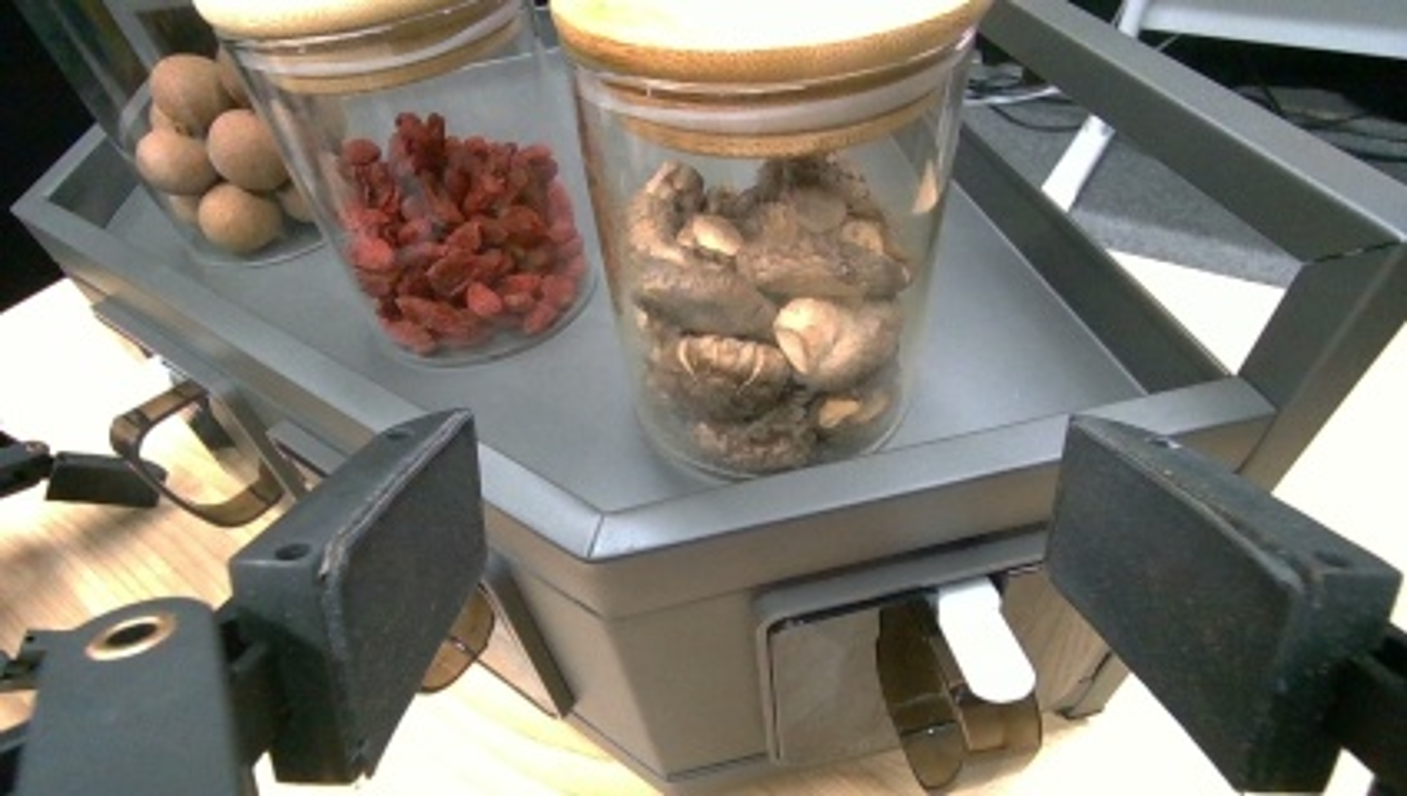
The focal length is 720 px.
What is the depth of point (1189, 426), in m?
0.127
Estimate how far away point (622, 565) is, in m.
0.120
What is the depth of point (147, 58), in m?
0.190
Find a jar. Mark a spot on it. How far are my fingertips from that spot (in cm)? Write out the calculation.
Where the fingertips would meet: at (759, 439), depth ≈ 11.2 cm
Jar: at (406, 91), depth ≈ 13.9 cm
Forward = object depth - fingertip depth = 13.9 - 11.2 = 2.7 cm
Right of the fingertips ≈ -6.6 cm
Down from the fingertips ≈ -6.6 cm
Straight-line distance = √(forward² + right² + down²) = √(2.7² + (-6.6)² + (-6.6)²) = 9.7 cm
